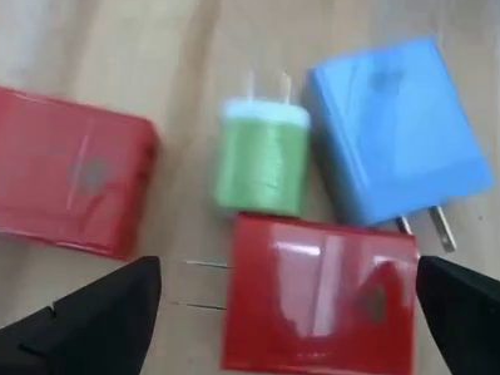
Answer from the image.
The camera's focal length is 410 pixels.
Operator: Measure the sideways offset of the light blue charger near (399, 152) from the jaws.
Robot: Right: 3.4 cm.
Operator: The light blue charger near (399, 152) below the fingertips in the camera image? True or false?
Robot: False.
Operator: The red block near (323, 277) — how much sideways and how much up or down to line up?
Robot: Right: 1.0 cm and down: 0.3 cm.
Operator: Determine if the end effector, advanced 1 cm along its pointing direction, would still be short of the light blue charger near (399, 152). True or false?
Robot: True.
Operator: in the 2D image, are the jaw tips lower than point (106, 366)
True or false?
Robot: False.
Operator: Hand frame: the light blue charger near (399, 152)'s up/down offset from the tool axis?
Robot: Up: 2.7 cm.
